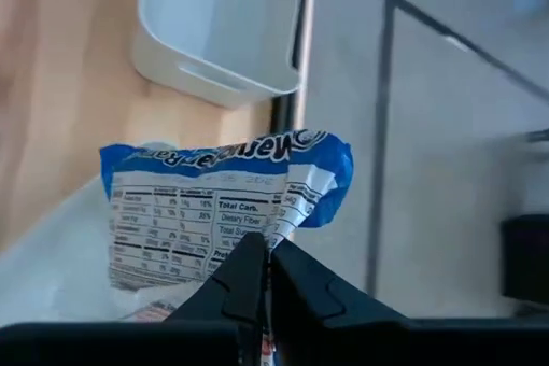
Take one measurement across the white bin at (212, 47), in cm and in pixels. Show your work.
True span ≈ 13.7 cm
Opposite edges: (132, 53), (291, 53)
Span in pixels = 291 - 132 = 159 px
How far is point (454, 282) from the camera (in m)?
1.881
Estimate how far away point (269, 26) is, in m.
0.358
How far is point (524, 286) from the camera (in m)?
1.969
